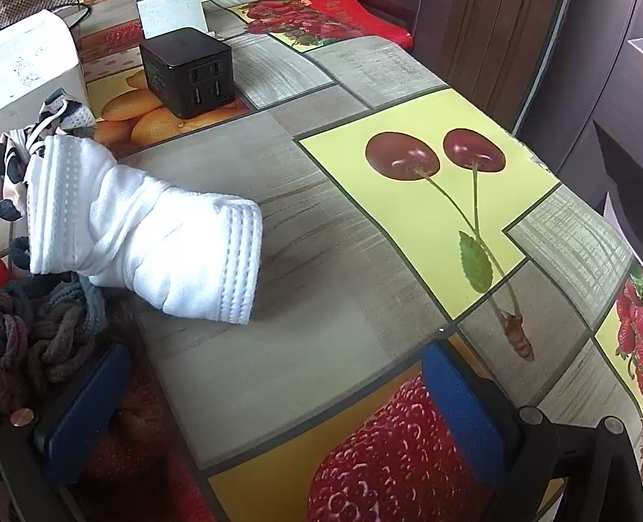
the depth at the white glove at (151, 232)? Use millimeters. ~92 mm
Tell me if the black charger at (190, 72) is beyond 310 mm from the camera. No
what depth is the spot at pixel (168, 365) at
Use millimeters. ~104 mm
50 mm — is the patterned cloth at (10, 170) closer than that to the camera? No
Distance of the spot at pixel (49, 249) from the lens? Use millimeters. ~75 mm
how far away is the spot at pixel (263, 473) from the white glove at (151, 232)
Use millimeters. ~79 mm
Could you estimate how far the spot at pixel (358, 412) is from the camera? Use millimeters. ~103 mm
